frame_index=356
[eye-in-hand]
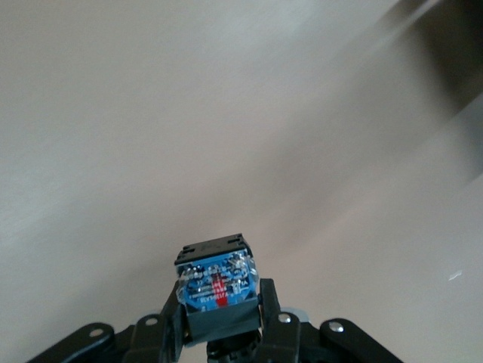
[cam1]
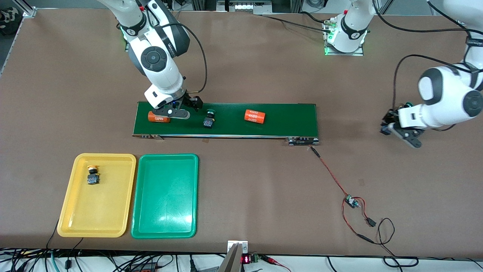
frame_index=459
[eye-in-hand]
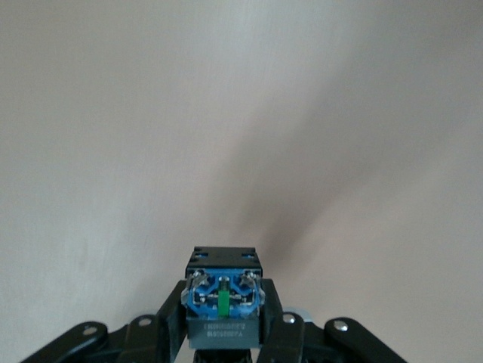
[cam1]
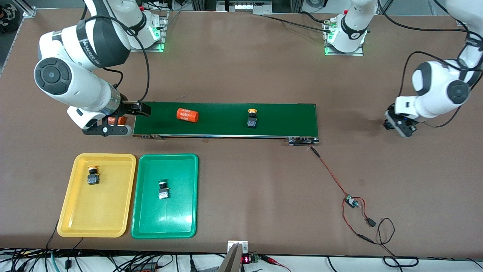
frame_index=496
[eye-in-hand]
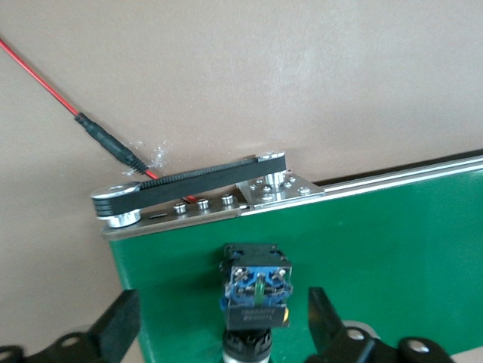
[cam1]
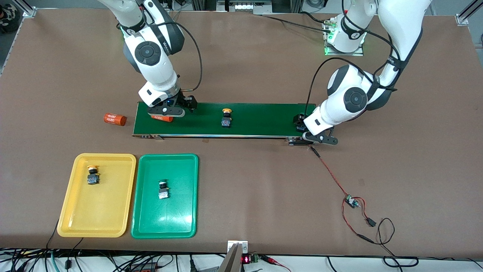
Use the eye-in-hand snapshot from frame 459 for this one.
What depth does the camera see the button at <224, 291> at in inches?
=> The depth is 4.7 in.
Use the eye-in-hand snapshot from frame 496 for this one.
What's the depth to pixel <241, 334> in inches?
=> Around 6.5 in.
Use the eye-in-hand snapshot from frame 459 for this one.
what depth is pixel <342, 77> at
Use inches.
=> 7.7 in or so.
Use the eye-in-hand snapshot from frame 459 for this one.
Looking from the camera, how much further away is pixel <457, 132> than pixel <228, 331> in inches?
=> Pixel <457, 132> is 3.5 in farther back.
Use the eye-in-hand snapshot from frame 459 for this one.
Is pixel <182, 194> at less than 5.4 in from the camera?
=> no
